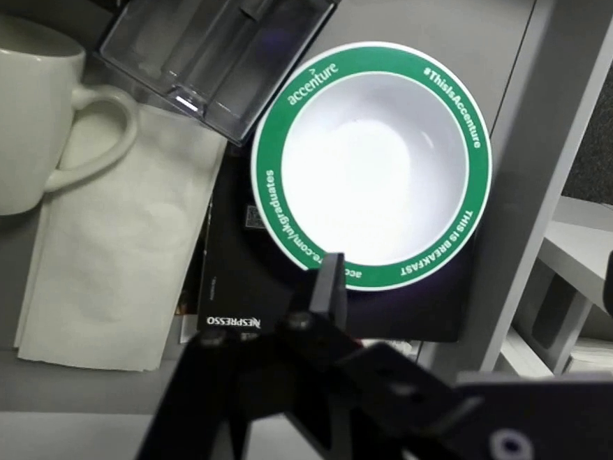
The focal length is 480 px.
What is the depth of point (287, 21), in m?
0.262
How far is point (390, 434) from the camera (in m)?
0.076
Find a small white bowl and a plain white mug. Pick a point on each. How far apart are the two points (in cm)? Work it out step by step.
Small white bowl: pixel (371, 155), depth ≈ 33.3 cm
Plain white mug: pixel (13, 92), depth ≈ 24.4 cm
Difference in the image plane ≈ 18.3 cm
Depth difference = 33.3 - 24.4 = 8.9 cm
Straight-line distance = √(difference in the image plane² + depth difference²) = √(18.3² + 8.9²) = 20.3 cm
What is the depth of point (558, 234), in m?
0.418
